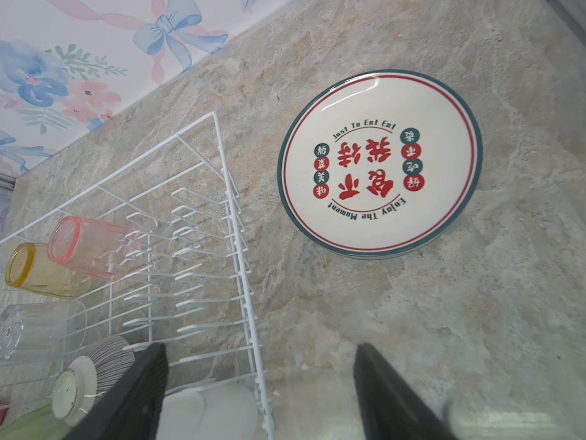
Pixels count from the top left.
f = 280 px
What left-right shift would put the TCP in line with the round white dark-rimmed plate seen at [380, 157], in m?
0.136 m right

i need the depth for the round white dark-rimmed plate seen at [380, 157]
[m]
0.311 m

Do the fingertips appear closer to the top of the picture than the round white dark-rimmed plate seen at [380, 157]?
no

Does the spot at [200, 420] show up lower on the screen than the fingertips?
yes

